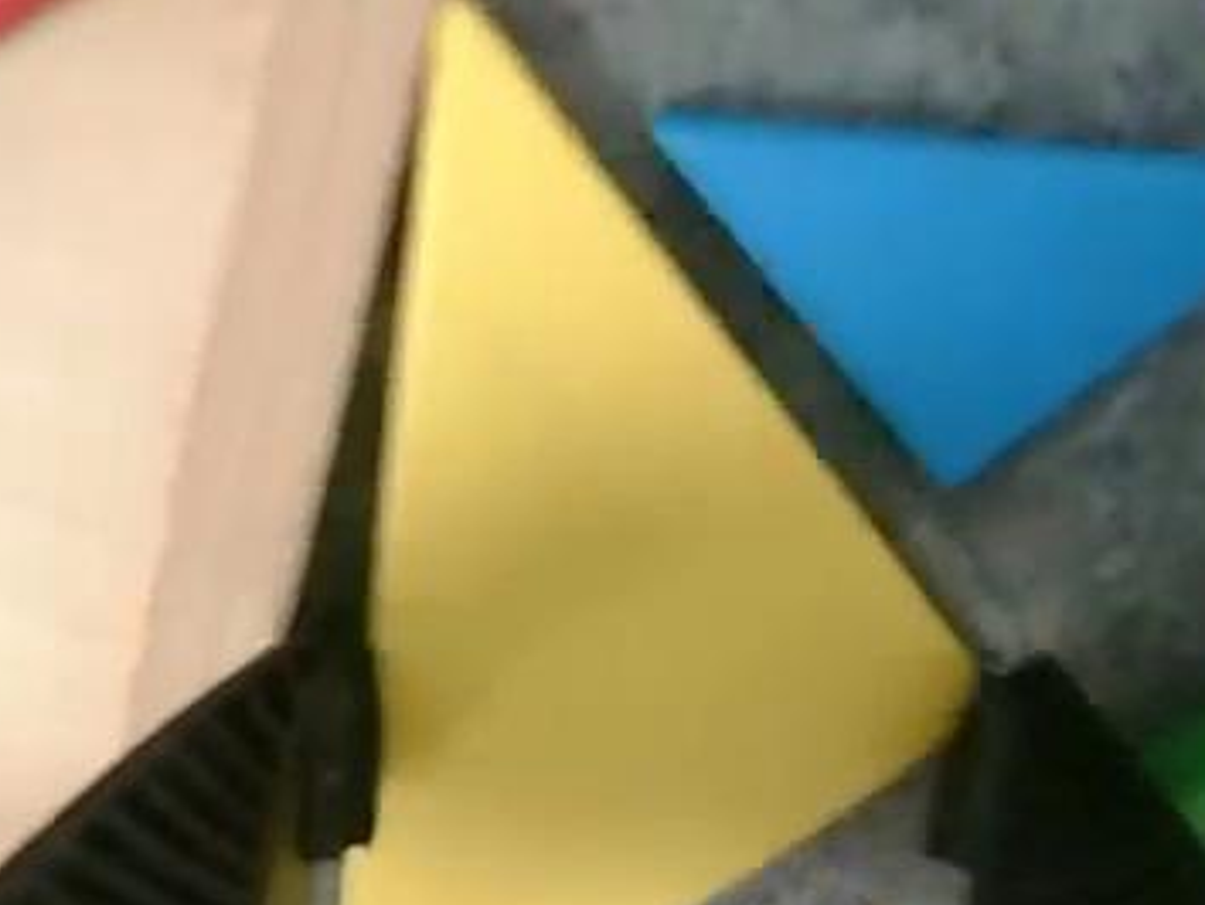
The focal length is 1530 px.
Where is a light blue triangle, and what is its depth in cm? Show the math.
Pixel: (988, 267)
Edge pixels: (971, 476), (999, 137)
Apparent size = √((999 − 971)² + (476 − 137)²) = 340 px
Actual size ≈ 2.4 cm
Depth = focal length × actual size / apparent size = 1530 × 2.4 / 340 = 10.8 cm
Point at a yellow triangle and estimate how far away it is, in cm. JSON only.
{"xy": [597, 603], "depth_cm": 11.3}
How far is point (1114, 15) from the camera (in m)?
0.112
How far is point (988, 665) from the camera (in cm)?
12.7
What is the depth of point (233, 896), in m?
0.092
